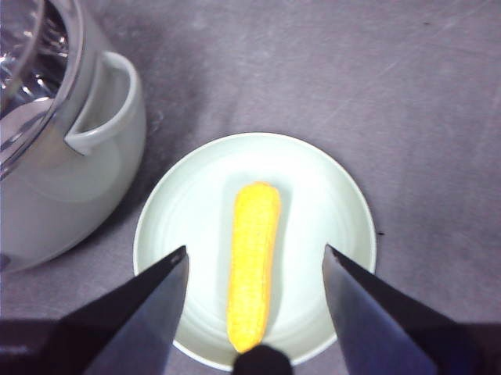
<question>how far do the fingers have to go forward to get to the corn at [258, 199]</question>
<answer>149 mm</answer>
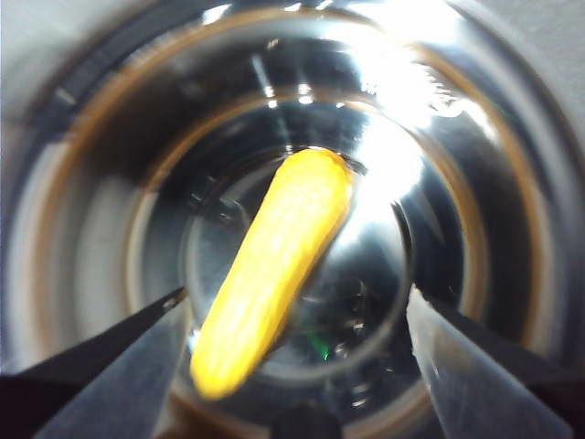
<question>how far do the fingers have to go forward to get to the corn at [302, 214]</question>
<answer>66 mm</answer>
